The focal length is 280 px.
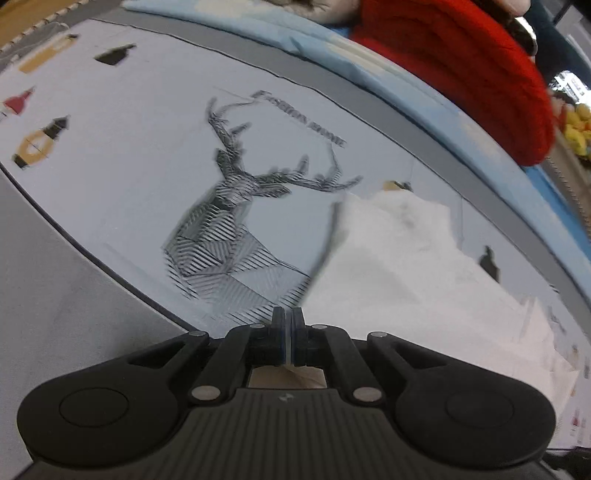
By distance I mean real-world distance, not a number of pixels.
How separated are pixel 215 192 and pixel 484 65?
1.886 ft

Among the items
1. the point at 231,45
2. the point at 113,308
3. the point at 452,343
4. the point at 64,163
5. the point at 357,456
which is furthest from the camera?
the point at 231,45

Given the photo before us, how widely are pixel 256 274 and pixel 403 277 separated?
14.5 cm

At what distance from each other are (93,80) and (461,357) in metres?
0.568

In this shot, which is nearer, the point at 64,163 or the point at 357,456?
the point at 357,456

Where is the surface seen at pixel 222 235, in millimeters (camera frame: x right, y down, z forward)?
(-55, -10, 221)

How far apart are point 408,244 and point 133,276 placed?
0.855 ft

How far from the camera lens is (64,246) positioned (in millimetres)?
174

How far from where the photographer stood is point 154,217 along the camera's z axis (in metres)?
0.209

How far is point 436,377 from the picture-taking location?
2.44 inches

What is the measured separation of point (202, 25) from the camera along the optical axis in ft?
1.169

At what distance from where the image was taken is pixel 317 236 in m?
0.247

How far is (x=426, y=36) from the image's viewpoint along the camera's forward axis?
38.0cm

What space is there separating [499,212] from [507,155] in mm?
206

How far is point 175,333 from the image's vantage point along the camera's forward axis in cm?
18.1

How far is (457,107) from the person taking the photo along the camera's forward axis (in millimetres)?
448

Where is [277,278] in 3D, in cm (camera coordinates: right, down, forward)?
(-0.9, 2.5, 22.0)

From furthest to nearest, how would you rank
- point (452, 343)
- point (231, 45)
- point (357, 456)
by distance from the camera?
point (231, 45) → point (452, 343) → point (357, 456)

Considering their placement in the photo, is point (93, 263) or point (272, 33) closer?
point (93, 263)

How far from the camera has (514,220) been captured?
1.282 feet

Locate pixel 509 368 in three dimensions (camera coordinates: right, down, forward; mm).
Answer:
(300, 165, 255)

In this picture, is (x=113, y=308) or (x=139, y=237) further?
(x=139, y=237)

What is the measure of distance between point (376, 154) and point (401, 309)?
0.637ft
